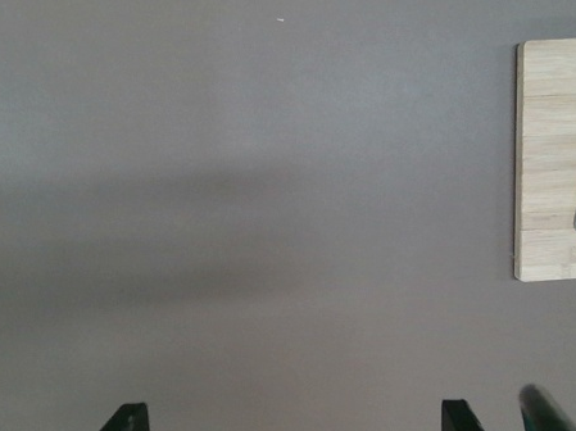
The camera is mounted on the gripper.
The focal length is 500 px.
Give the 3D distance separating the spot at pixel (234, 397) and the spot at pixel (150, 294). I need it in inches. 5.6 inches
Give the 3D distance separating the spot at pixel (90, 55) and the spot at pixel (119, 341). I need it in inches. 11.3 inches
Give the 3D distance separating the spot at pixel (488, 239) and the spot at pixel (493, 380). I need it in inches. 6.3 inches
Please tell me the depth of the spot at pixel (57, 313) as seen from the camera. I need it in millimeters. 526 millimeters
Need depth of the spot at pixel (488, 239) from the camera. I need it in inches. 19.7 inches
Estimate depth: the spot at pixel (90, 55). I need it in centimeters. 48.4 centimeters
